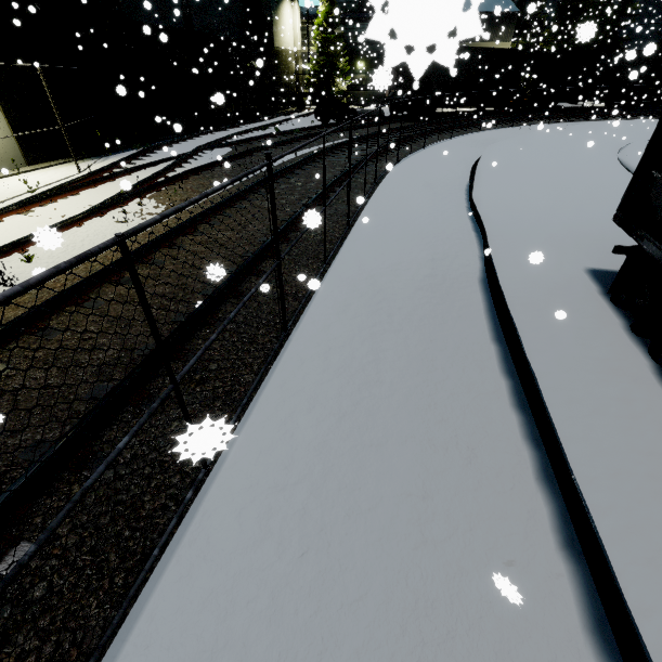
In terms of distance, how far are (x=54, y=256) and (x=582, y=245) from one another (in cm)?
1000

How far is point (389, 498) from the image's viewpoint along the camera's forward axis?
2.98 m

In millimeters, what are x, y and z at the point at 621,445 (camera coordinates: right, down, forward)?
(2563, 1016, 3058)

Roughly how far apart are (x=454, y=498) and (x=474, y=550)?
1.40ft

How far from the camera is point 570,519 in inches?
118

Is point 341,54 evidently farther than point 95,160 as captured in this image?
Yes

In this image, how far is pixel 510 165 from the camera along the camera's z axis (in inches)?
503

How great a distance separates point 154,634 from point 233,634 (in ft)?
1.62

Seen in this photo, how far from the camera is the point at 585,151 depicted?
15132 mm

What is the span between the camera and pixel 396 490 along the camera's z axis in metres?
3.06

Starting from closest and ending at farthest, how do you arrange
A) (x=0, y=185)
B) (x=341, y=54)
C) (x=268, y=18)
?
(x=0, y=185)
(x=268, y=18)
(x=341, y=54)

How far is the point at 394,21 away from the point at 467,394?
13.7 ft

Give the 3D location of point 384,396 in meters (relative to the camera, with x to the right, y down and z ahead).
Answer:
(0.59, 0.73, 3.85)

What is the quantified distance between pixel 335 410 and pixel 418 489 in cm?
106

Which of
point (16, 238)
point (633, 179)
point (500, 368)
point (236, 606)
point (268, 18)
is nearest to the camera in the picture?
point (236, 606)

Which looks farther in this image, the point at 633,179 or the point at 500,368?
the point at 633,179

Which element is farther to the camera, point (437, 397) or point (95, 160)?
point (95, 160)

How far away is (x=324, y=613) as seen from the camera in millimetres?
2230

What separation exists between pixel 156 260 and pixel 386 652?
6215 mm

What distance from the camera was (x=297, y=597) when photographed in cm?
227

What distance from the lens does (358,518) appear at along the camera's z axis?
276 centimetres

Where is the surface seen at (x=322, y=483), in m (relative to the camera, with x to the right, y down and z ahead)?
(-0.07, 1.30, 2.93)

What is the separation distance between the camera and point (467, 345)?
500cm
